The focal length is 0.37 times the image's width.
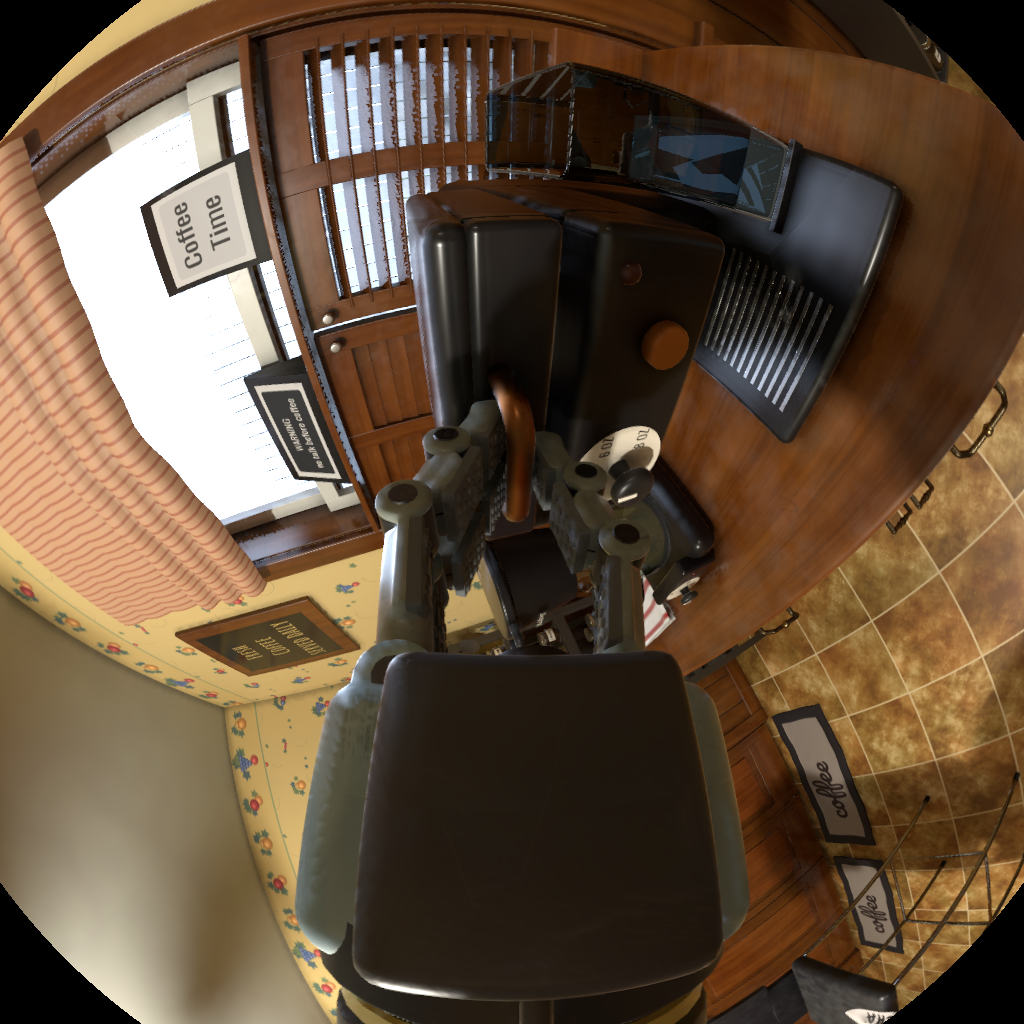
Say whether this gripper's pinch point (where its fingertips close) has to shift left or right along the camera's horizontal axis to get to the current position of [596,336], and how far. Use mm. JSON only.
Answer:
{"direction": "right", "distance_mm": 31}

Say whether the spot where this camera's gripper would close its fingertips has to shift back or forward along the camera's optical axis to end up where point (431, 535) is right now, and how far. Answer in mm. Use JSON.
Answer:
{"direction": "back", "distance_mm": 47}

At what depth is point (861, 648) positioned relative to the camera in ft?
2.812

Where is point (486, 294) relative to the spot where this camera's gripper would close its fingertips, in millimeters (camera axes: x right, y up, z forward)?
(-10, 50, -36)

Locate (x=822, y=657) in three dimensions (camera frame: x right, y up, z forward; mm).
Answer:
(1184, -555, 1038)

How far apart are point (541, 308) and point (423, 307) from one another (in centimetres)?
5.4

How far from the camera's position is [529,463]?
0.129m

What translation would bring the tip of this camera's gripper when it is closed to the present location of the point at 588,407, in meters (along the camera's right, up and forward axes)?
(0.032, 0.027, 0.019)

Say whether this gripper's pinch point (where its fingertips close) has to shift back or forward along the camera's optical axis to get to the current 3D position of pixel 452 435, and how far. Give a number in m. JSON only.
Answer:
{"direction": "back", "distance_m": 0.031}

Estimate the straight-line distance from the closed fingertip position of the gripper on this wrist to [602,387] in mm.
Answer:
53

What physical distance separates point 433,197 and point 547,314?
4.39 inches

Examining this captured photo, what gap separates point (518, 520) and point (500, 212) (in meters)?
0.119

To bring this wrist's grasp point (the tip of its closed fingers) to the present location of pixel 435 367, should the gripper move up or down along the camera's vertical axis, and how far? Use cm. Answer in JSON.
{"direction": "up", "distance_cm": 3.4}

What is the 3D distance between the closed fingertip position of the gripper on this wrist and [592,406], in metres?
0.048

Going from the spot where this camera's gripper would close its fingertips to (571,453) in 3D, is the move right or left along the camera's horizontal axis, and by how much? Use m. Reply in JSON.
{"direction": "right", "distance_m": 0.028}

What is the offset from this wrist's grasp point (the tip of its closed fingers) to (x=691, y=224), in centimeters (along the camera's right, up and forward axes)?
(15.3, 22.9, 9.2)

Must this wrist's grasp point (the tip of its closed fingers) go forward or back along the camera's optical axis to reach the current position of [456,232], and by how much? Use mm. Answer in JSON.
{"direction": "back", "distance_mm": 53}

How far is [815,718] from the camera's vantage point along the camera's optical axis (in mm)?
1060

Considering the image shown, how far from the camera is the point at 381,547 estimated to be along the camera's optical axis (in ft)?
2.725

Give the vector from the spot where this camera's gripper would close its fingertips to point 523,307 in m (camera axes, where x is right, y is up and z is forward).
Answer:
(0.002, 0.049, -0.029)
